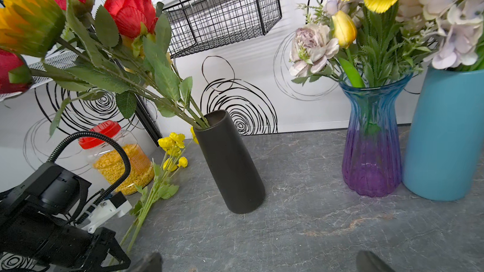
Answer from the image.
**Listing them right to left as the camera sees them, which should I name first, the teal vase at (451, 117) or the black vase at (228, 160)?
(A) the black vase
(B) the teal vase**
B

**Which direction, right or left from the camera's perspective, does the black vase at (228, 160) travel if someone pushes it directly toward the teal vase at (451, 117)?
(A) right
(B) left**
A

